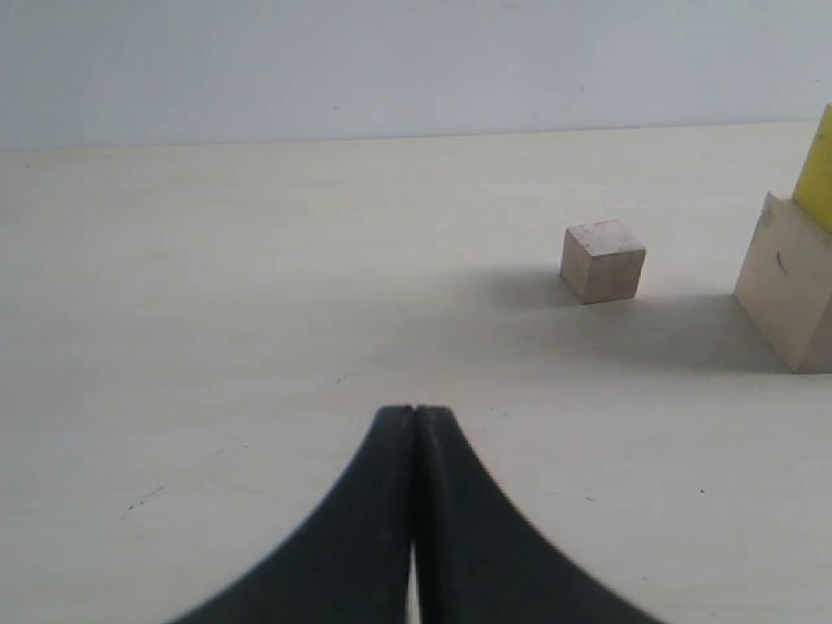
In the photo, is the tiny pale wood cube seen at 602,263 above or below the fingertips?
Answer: Above.
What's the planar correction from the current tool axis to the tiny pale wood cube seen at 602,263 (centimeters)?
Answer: Right: 12.2 cm, down: 6.3 cm.
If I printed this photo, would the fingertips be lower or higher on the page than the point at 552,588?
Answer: Higher.
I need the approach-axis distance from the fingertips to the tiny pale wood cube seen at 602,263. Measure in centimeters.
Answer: 29.6 cm.
